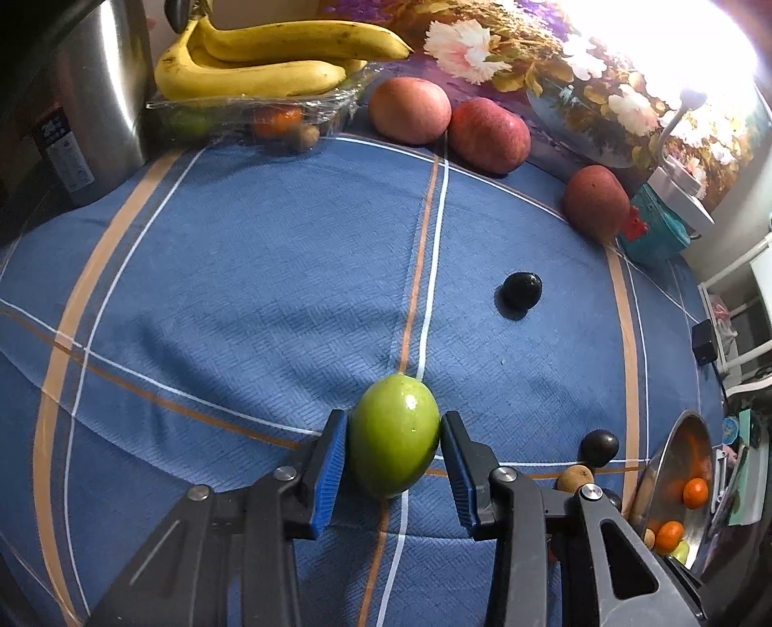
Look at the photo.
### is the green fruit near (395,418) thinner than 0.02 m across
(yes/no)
no

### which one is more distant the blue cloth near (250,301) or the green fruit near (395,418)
blue cloth

